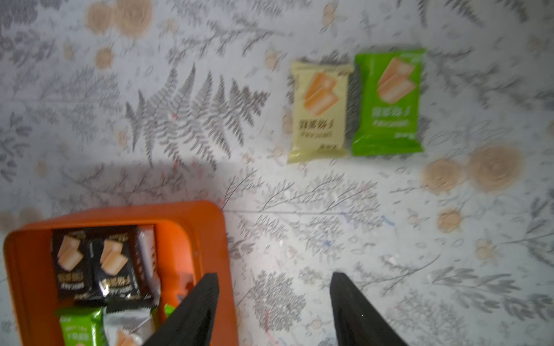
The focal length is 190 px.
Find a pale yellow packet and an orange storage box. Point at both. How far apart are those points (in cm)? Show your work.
Pale yellow packet: pixel (320, 81), depth ≈ 16.5 cm
Orange storage box: pixel (191, 238), depth ≈ 14.9 cm
Difference in the image plane ≈ 15.8 cm
Depth difference = 16.5 − 14.9 = 1.6 cm
Straight-line distance = √(difference in the image plane² + depth difference²) = √(15.8² + 1.6²) = 15.9 cm
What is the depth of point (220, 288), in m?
0.181
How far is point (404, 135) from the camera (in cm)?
15.7
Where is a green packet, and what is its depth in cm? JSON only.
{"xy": [391, 70], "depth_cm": 15.6}
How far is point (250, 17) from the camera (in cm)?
18.4
